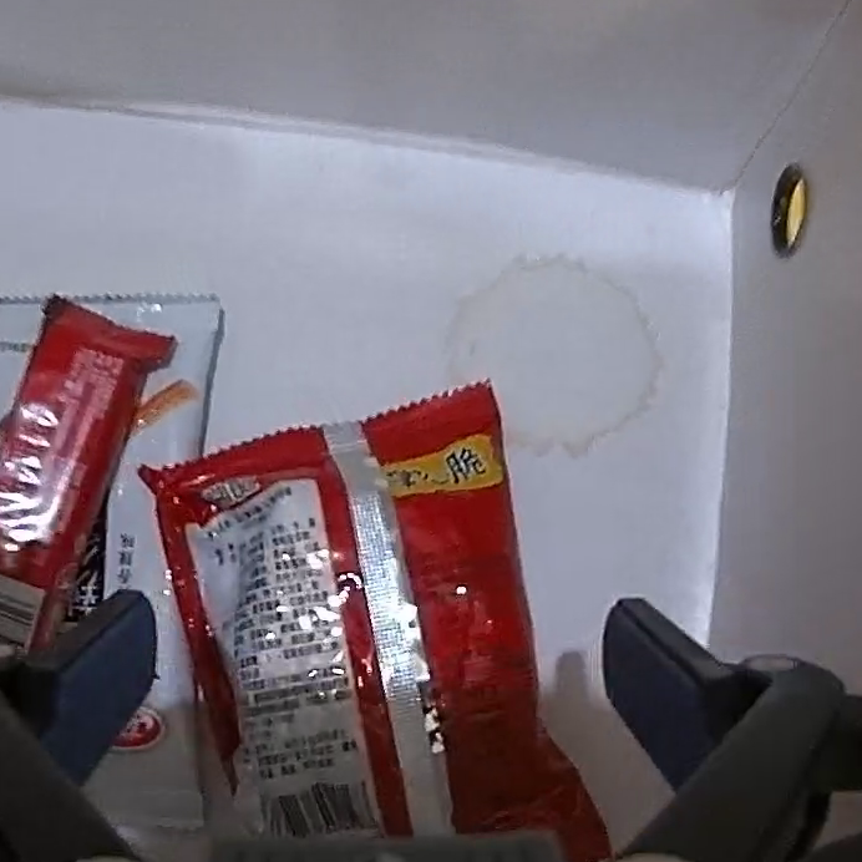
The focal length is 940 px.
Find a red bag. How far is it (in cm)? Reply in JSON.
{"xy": [344, 567], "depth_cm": 20.5}
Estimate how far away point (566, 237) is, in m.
0.26
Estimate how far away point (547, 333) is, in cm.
25.1
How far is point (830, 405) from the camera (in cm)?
18.0
